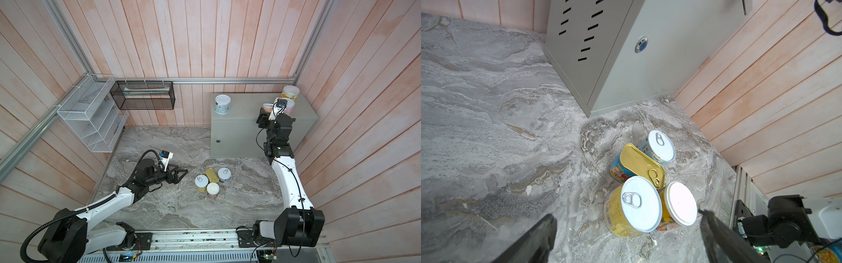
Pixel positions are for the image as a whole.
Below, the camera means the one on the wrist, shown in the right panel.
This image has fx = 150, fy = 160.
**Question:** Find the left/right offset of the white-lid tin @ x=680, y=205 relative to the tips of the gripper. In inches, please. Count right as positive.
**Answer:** 3.6

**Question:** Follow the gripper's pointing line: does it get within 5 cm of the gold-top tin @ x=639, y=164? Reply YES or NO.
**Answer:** NO

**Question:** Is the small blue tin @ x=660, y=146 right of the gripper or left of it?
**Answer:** right

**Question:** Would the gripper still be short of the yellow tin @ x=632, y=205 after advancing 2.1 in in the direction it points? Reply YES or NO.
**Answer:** YES

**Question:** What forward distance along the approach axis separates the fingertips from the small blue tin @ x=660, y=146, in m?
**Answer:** 0.218

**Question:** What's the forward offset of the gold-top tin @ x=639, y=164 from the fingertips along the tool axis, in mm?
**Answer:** 166

